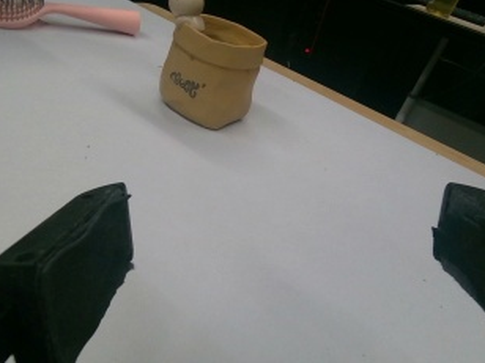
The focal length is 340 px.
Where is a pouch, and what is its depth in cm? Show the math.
Location: (211, 73)
Edges: (169, 53), (262, 63)
Size in pixels = sqrt((262 - 169)^2 + (63 - 53)^2) = 94 px
True size ≈ 7.9 cm
Depth = focal length * true size / size in pixels = 340 * 7.9 / 94 = 28.6 cm
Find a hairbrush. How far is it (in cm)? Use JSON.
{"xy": [0, 3], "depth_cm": 35.7}
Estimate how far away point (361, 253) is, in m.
0.223
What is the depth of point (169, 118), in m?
0.298
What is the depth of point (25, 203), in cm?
18.6
